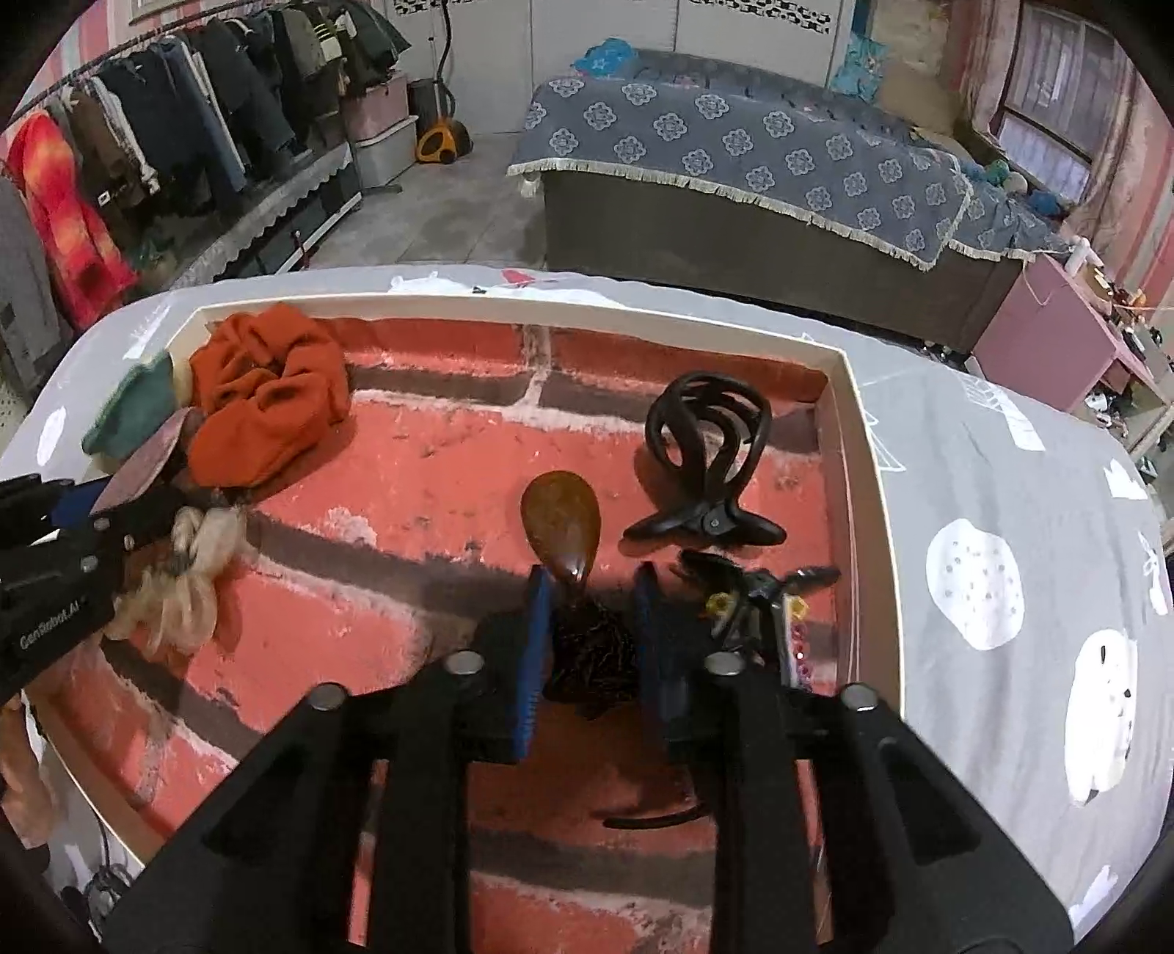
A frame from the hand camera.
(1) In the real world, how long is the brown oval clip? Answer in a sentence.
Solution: It's 0.036 m long.
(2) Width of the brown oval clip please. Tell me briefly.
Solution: About 0.024 m, judging by the image.
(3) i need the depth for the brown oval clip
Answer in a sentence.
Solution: It's about 0.138 m away.
